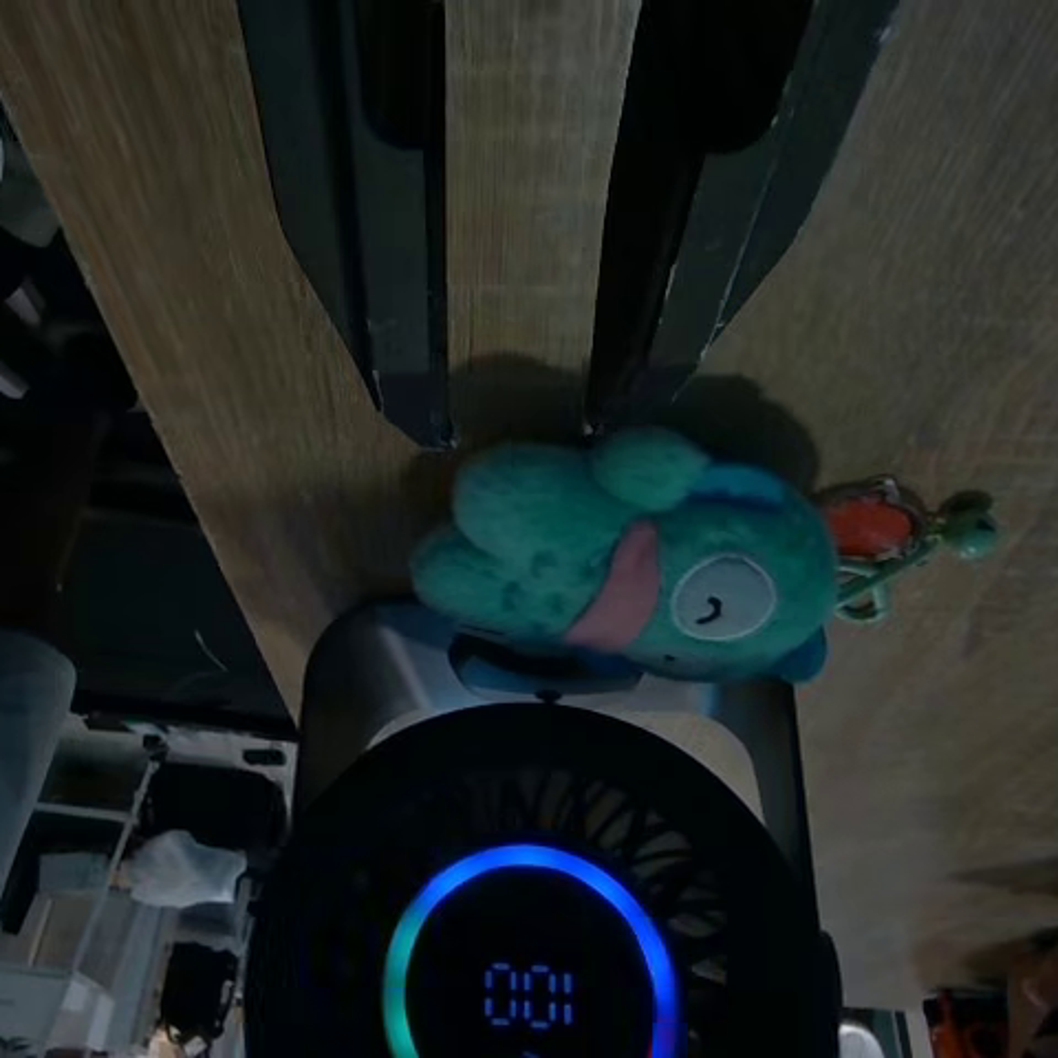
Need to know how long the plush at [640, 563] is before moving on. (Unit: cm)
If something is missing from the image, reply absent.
Around 9.2 cm long.
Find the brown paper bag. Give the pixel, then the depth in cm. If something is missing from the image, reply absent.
absent
